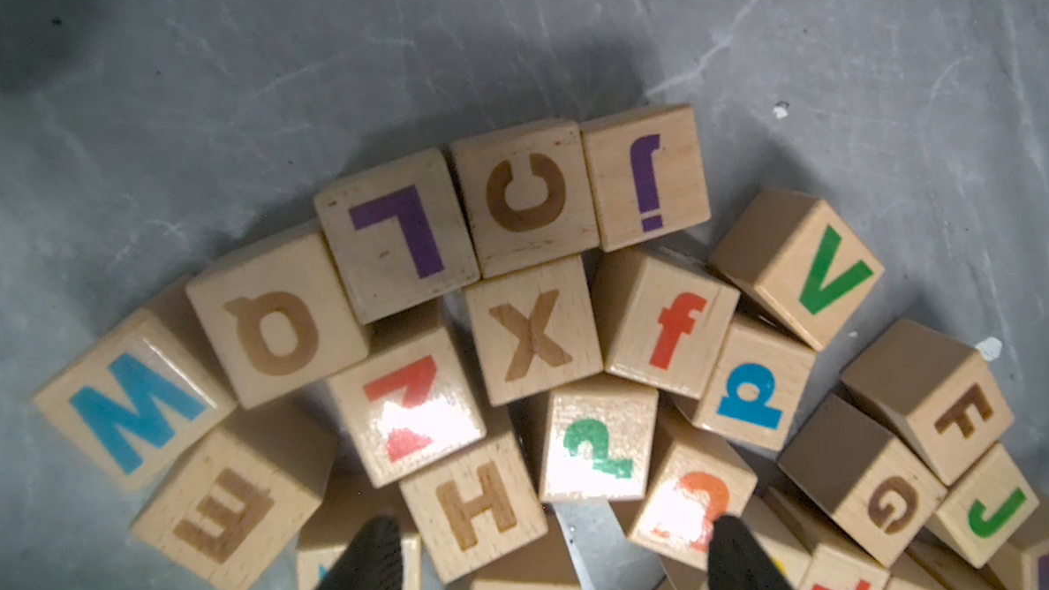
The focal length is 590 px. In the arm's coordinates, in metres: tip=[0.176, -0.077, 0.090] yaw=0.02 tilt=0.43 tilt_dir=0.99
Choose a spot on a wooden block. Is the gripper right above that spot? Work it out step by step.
Wooden block: pixel (394, 226)
Spot straight below the gripper: (513, 406)
Gap right in the picture ≈ -0.025 m
Gap up in the picture ≈ 0.043 m
Picture right, in the arm's axes = (cos(yaw), sin(yaw)) = (cos(0.02), sin(0.02)) = (1.000, 0.020)
Picture up, in the arm's axes = (-sin(yaw), cos(yaw)) = (-0.020, 1.000)
Move = gap right * picture right + gap up * picture up = -0.025 * (1.000, 0.020) + 0.043 * (-0.020, 1.000) = (-0.026, 0.042) m
New position = tip + move = (0.176, -0.077) + (-0.026, 0.042) = (0.150, -0.035) m
Length of the move = sqrt((-0.026)^2 + 0.042^2) = 0.049 m
Lined up (within 0.02 m)? 0.049 >= 0.02, so no
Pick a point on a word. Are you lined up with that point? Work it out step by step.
Word: pixel (147, 389)
Spot straight below the gripper: (513, 406)
Gap right in the picture ≈ -0.077 m
Gap up in the picture ≈ 0.013 m
Picture right, in the arm's axes = (cos(yaw), sin(yaw)) = (cos(0.02), sin(0.02)) = (1.000, 0.020)
Picture up, in the arm's axes = (-sin(yaw), cos(yaw)) = (-0.020, 1.000)
Move = gap right * picture right + gap up * picture up = -0.077 * (1.000, 0.020) + 0.013 * (-0.020, 1.000) = (-0.077, 0.011) m
New position = tip + move = (0.176, -0.077) + (-0.077, 0.011) = (0.099, -0.066) m
Length of the move = sqrt((-0.077)^2 + 0.011^2) = 0.078 m
Lined up (within 0.02 m)? 0.078 >= 0.02, so no
